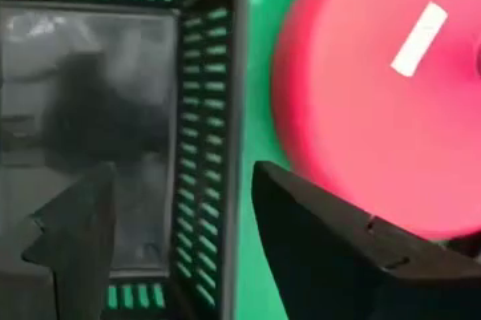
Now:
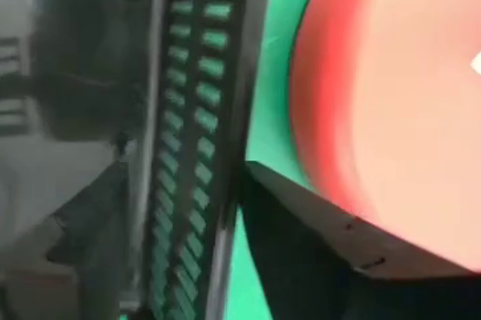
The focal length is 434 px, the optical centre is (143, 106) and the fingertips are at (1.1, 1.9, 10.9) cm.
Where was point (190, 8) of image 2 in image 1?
[197, 42]
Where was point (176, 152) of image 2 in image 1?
[192, 157]
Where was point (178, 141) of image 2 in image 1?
[194, 148]
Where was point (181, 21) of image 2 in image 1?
[193, 49]
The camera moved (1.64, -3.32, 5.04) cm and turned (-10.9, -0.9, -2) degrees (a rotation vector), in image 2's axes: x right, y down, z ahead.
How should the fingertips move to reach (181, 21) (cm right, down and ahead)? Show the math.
Match in image 1: (193, 49)
Lens distortion: small
Without the rotation = (193, 49) rotated by (10.9, 0.9, 2) degrees = (206, -36)
Disparity in y = -36 - 21 = -57 px
Pixels from centre = -36 - 106 = -142 px
Depth = (focal length × move down - pixels from centre × move ahead) / disparity = (434 × (-3.32) - (-142) × 5.04) / (-57) = (-1440.88 - (-715.68)) / (-57) = -725.2 / (-57) = 12.7 cm
Right of the camera = (x - centre x) × depth / focal length = (181 - 143) × 12.7 / 434 = 1.1 cm
Down from the camera = (y - centre y) × depth / focal length = (21 - 106) × 12.7 / 434 = -2.5 cm
From the fingertips = (right, down, depth) - fingertips = (1.1, -2.5, 12.7) - (1.1, 1.9, 10.9) = (0.0, -4.4, 1.8) cm
Between the fingers? no
